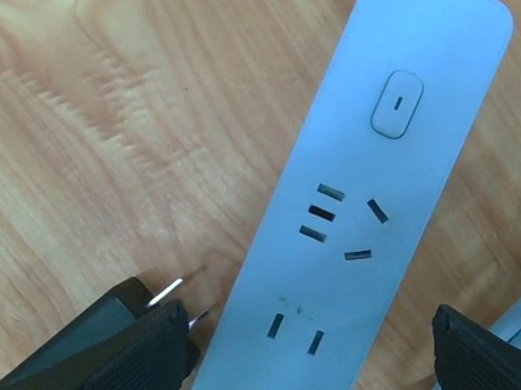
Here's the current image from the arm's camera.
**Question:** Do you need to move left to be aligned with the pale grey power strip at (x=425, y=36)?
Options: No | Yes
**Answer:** No

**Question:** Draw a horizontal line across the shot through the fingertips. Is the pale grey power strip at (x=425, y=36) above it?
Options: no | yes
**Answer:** yes

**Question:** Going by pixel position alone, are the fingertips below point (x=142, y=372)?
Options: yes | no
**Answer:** no

